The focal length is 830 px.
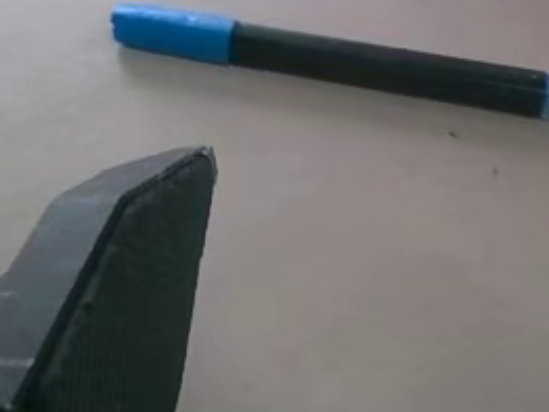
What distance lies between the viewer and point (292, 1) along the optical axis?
218 millimetres

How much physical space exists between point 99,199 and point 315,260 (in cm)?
8.7

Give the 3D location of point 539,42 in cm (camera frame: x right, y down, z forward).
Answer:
(6.9, -4.3, 20.7)

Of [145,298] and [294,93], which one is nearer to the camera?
[145,298]

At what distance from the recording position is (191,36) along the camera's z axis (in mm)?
199

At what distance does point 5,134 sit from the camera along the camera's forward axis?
187mm

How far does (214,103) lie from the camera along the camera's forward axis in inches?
7.63

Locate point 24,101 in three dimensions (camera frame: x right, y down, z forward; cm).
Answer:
(-5.5, -2.4, 19.4)

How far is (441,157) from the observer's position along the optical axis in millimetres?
182

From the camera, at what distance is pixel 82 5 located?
0.709 ft

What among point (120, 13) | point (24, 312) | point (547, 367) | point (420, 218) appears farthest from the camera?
point (120, 13)

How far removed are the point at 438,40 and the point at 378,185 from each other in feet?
0.17

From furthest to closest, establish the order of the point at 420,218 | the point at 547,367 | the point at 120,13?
1. the point at 120,13
2. the point at 420,218
3. the point at 547,367

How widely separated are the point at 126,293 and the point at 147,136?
114mm

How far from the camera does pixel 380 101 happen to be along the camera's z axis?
0.638ft

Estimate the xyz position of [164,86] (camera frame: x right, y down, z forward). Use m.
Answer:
(-0.025, -0.028, 0.197)

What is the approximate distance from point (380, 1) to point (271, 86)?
1.75 inches

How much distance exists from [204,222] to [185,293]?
0.53 inches

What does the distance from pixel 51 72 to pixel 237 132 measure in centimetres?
4.8

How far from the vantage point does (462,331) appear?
15.2 cm

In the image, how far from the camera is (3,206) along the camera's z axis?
174mm

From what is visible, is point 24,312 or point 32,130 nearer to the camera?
point 24,312

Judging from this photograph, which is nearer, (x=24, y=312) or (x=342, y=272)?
(x=24, y=312)
